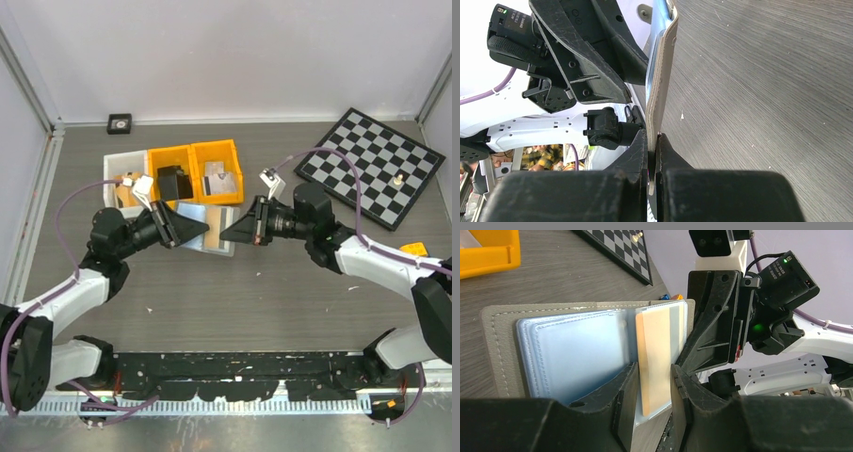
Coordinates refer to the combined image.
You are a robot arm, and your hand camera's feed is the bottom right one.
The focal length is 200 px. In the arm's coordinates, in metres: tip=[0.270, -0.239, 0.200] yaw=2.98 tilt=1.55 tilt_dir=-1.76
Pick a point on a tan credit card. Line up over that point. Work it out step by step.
Tan credit card: pixel (657, 350)
Where the gripper would land: (647, 368)
Offset right in the picture ~ 0.004 m
Offset up in the picture ~ 0.015 m
Picture right, in the arm's axes = (cos(yaw), sin(yaw)) = (cos(2.98), sin(2.98)) = (-0.987, 0.161)
Picture up, in the arm's axes = (-sin(yaw), cos(yaw)) = (-0.161, -0.987)
Move = offset right * picture right + offset up * picture up = 0.004 * (-0.987, 0.161) + 0.015 * (-0.161, -0.987) = (-0.006, -0.014) m
New position = tip + move = (0.270, -0.239) + (-0.006, -0.014) = (0.264, -0.253) m
Distance to move = sqrt((-0.006)**2 + (-0.014)**2) = 0.015 m
Already lined up (within 0.02 m)? 0.015 < 0.02, so yes
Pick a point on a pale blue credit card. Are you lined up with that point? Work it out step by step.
Pale blue credit card: pixel (575, 354)
Where the gripper would land: (647, 368)
Offset right in the picture ~ -0.055 m
Offset up in the picture ~ -0.015 m (as if seen from straight overhead; perspective puts the point's pixel above the landing spot)
Picture right, in the arm's axes = (cos(yaw), sin(yaw)) = (cos(2.98), sin(2.98)) = (-0.987, 0.161)
Picture up, in the arm's axes = (-sin(yaw), cos(yaw)) = (-0.161, -0.987)
Move = offset right * picture right + offset up * picture up = -0.055 * (-0.987, 0.161) + (-0.015) * (-0.161, -0.987) = (0.057, 0.006) m
New position = tip + move = (0.270, -0.239) + (0.057, 0.006) = (0.327, -0.233) m
Distance to move = sqrt(0.057**2 + 0.006**2) = 0.057 m
Lined up (within 0.02 m)? 0.057 >= 0.02, so no
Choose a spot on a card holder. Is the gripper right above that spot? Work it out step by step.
Card holder: pixel (497, 350)
Where the gripper would land: (647, 368)
Offset right in the picture ~ -0.087 m
Offset up in the picture ~ -0.026 m (as if seen from straight overhead; perspective puts the point's pixel above the landing spot)
Picture right, in the arm's axes = (cos(yaw), sin(yaw)) = (cos(2.98), sin(2.98)) = (-0.987, 0.161)
Picture up, in the arm's axes = (-sin(yaw), cos(yaw)) = (-0.161, -0.987)
Move = offset right * picture right + offset up * picture up = -0.087 * (-0.987, 0.161) + (-0.026) * (-0.161, -0.987) = (0.090, 0.012) m
New position = tip + move = (0.270, -0.239) + (0.090, 0.012) = (0.360, -0.227) m
Distance to move = sqrt(0.090**2 + 0.012**2) = 0.091 m
Lined up (within 0.02 m)? 0.091 >= 0.02, so no
